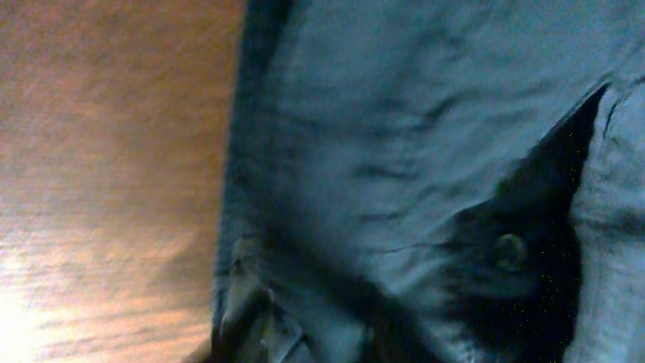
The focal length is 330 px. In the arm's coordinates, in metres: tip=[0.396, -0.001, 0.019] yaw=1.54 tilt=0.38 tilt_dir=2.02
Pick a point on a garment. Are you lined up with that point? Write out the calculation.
Garment: pixel (401, 95)
Spot straight below the gripper: (296, 253)
Error right in the picture: about 0.041 m
Error up in the picture: about 0.056 m
Picture right, in the arm's axes = (cos(yaw), sin(yaw)) = (cos(1.54), sin(1.54)) = (0.031, 1.000)
Picture up, in the arm's axes = (-sin(yaw), cos(yaw)) = (-1.000, 0.031)
Move = error right * picture right + error up * picture up = 0.041 * (0.031, 1.000) + 0.056 * (-1.000, 0.031) = (-0.055, 0.043) m
Target = tip + move = (0.396, -0.001) + (-0.055, 0.043) = (0.341, 0.042) m
Distance to move = sqrt((-0.055)^2 + 0.043^2) = 0.070 m
Lined up (within 0.02 m)? 0.070 >= 0.02, so no
